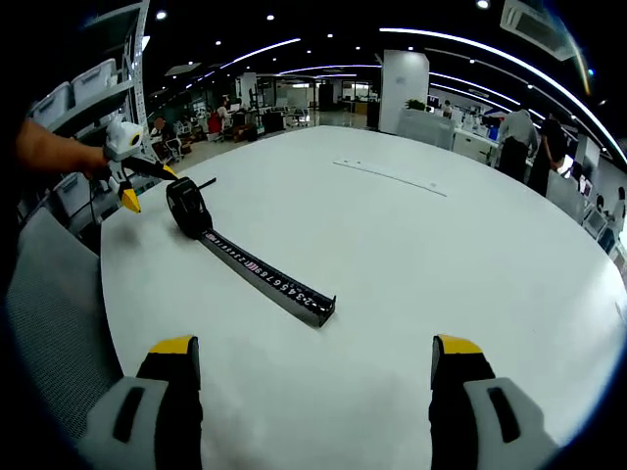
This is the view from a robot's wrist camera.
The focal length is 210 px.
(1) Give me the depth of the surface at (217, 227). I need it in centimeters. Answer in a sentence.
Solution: The distance from the camera to the surface at (217, 227) is 29.8 cm.
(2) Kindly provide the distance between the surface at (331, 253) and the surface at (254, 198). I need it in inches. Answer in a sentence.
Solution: The straight-line distance between the surface at (331, 253) and the surface at (254, 198) is 7.9 in.
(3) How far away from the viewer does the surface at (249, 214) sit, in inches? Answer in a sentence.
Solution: In camera coordinates, the surface at (249, 214) has a depth of 12.7 in.
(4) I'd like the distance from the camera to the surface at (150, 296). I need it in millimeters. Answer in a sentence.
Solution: The distance between the lens and the surface at (150, 296) is 193 mm.
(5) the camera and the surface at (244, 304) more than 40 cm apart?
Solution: No
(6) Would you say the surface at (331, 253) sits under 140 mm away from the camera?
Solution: No
